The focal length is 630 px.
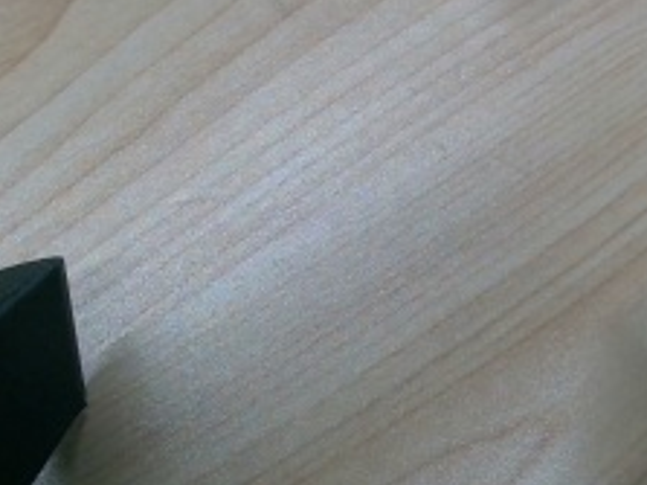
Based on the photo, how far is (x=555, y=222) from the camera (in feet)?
0.35

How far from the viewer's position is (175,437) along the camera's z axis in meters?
0.09

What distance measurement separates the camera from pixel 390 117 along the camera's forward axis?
11.8 cm

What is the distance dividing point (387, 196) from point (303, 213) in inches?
0.59

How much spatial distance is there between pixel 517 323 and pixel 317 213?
0.04m

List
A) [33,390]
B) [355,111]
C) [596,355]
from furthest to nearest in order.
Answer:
[355,111], [596,355], [33,390]

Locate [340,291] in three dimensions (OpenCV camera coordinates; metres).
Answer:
(0.003, 0.008, 0.102)

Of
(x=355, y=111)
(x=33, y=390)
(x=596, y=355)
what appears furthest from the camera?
(x=355, y=111)

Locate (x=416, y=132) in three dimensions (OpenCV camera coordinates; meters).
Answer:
(0.017, -0.020, 0.116)

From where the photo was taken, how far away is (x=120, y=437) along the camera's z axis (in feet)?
0.30

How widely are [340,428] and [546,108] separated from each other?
0.07 m

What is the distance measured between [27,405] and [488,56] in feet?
0.33

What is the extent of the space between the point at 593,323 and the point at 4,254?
0.10 meters

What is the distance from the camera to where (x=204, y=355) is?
9.8 centimetres

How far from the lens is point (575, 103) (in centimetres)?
11.9

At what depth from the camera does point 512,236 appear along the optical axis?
0.11 metres

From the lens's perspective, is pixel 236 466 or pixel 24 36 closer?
pixel 236 466

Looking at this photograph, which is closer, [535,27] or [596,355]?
[596,355]

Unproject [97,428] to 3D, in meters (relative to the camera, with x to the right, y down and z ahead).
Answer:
(-0.034, 0.028, 0.093)

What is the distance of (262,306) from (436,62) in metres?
0.06

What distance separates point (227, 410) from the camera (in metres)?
0.09

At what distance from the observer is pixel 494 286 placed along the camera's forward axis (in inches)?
4.02

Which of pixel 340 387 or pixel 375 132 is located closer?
pixel 340 387
